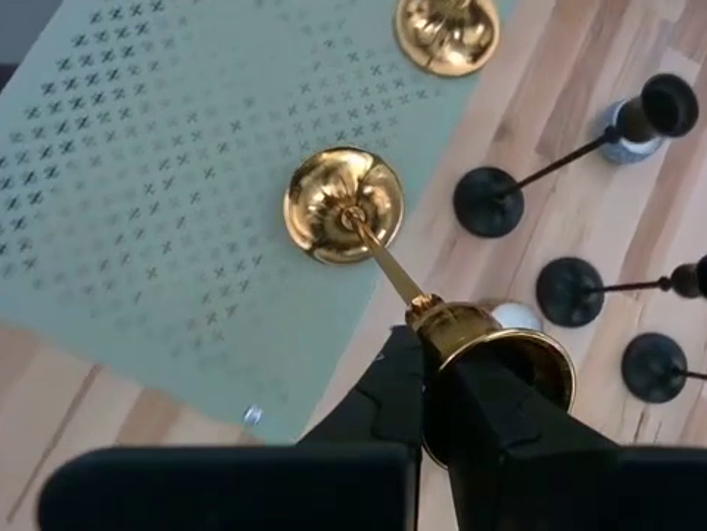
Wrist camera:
1. If I'm looking through this camera, how far away is the top cup @ x=548, y=370? [cm]
9.4 centimetres
2. If I'm looking through this camera, how far away is the point at x=165, y=317? [cm]
26.7 centimetres
3. If I'm looking through this camera, how far away is the point at x=5, y=98? [cm]
26.6 centimetres
4. If I'm looking through this camera, how far away is the point at x=165, y=278? [cm]
26.9 centimetres
5. If I'm looking through this camera, how far away is the point at x=189, y=434? [cm]
40.1 centimetres
6. If I'm looking through this camera, how far away is the point at x=582, y=124? [cm]
46.7 centimetres
7. Measured from the camera, is the point at x=201, y=311 farther than the point at x=483, y=487?
yes
